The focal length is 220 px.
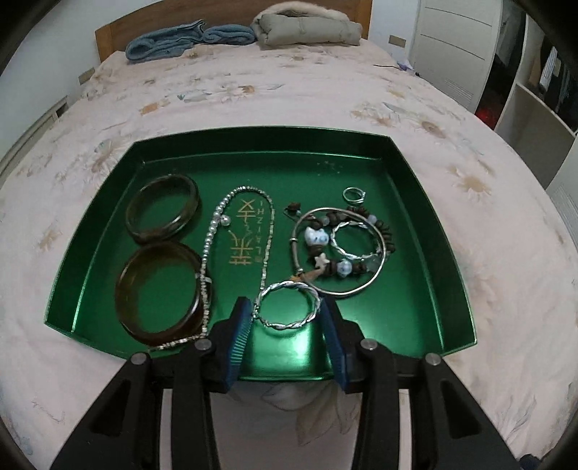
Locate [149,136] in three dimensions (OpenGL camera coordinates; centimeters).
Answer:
(-20.8, 16.2, -26.2)

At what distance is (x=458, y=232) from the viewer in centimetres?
17.0

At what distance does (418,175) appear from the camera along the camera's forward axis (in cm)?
21.3

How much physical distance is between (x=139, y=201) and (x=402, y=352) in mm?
247

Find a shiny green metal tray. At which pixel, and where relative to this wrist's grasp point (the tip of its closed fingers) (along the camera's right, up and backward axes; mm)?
(260, 132), offset (-26, 149, -77)

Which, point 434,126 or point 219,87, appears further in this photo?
point 219,87

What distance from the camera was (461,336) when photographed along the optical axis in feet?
0.339

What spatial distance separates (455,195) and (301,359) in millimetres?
239

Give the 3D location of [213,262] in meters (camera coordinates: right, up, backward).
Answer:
(-0.051, -0.013, -0.150)

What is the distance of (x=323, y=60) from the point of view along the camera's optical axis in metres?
0.599

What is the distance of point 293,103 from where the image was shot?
309mm

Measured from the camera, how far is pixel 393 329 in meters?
0.128

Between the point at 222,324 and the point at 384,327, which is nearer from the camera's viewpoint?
the point at 222,324

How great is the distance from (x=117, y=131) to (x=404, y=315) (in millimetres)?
510

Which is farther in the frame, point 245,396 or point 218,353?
point 245,396

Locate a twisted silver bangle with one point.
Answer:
[278, 326]

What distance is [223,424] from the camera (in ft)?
0.300

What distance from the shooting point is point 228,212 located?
0.177 metres

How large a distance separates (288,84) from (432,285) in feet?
1.470
